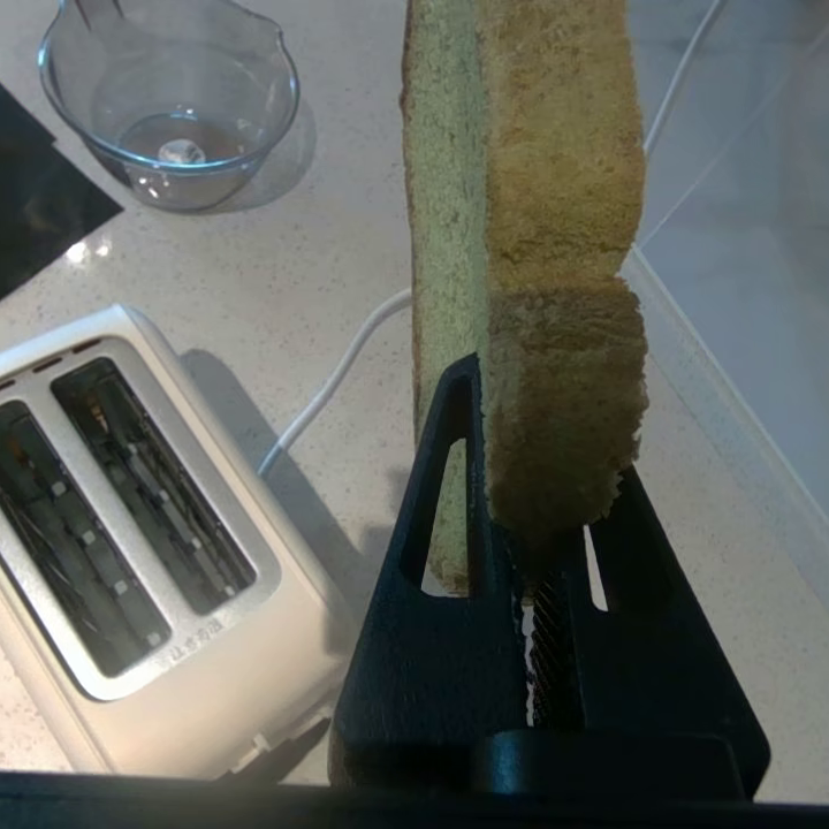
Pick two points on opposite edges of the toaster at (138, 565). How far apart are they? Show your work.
True size: about 21.3 cm
Opposite edges: (10, 350), (252, 756)
Size in the image = sqrt((252 - 10)^2 + (756 - 350)^2) = 473 px
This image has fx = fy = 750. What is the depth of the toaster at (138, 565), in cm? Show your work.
Distance = focal length * true size / size in the image = 750 * 21.3 / 473 = 33.8 cm
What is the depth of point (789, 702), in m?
0.565
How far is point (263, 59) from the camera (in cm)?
57.5
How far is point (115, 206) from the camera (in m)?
0.569
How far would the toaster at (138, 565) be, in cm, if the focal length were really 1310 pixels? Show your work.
Distance = focal length * true size / size in the image = 1310 * 21.3 / 473 = 59.0 cm
